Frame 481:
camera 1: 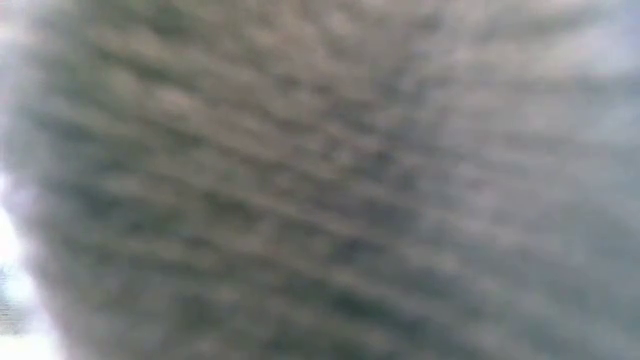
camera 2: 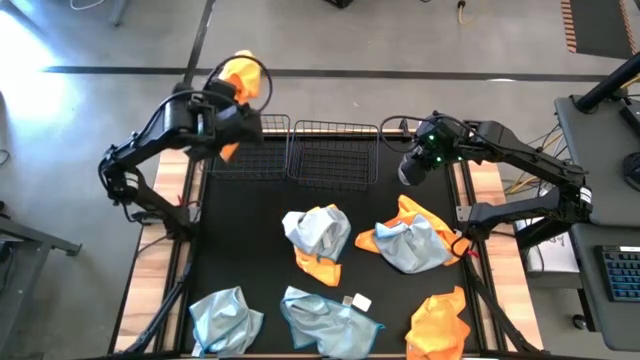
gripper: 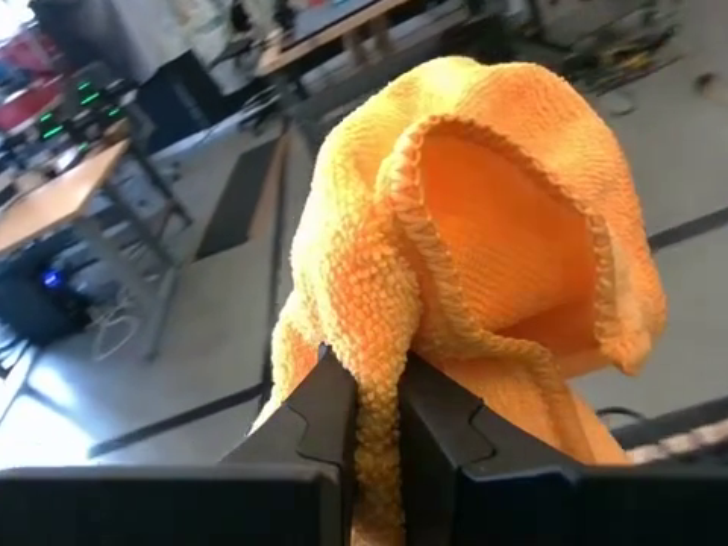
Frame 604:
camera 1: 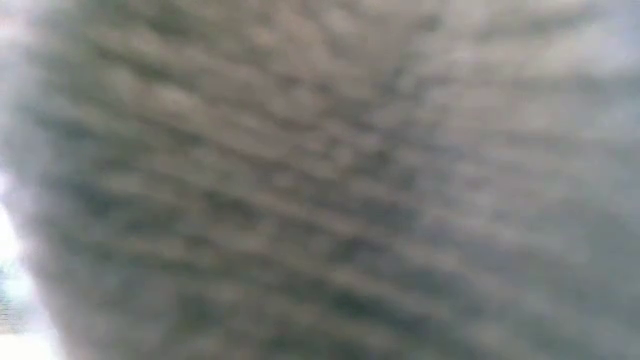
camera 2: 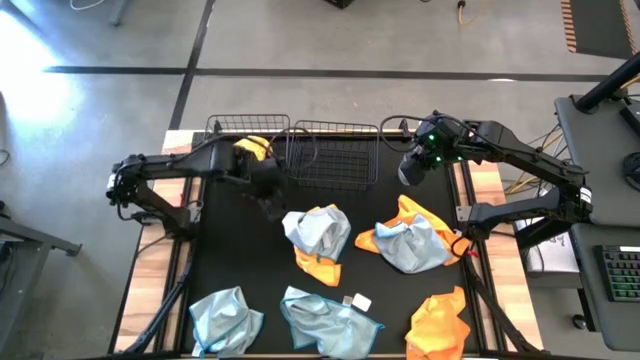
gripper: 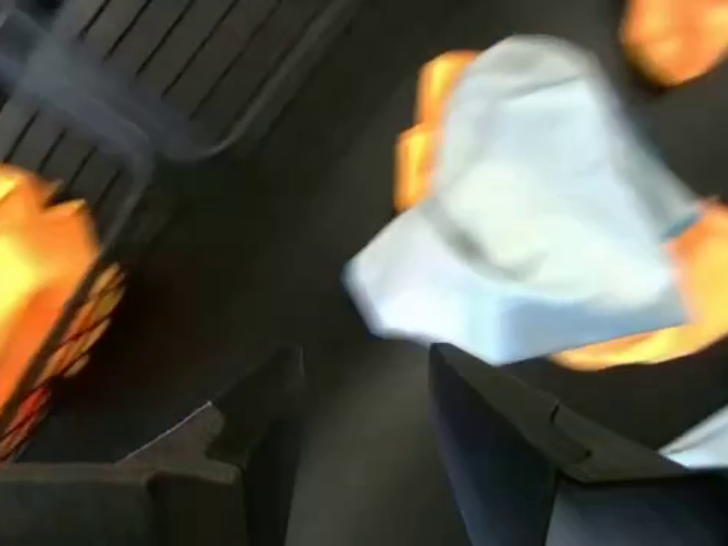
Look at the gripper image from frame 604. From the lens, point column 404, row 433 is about 0.3 m away.
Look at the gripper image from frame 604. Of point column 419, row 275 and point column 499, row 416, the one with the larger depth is point column 419, row 275.
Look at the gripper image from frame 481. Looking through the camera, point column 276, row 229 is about 2.9 m away.
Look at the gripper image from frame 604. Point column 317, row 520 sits 0.3 m from the camera.
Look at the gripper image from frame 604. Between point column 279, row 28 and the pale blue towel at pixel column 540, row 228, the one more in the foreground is the pale blue towel at pixel column 540, row 228.
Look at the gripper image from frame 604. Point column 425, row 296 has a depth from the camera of 0.3 m.
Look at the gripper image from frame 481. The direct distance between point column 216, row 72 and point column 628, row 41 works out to 3.3 m.
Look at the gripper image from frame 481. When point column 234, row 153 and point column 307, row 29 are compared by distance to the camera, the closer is point column 307, row 29.
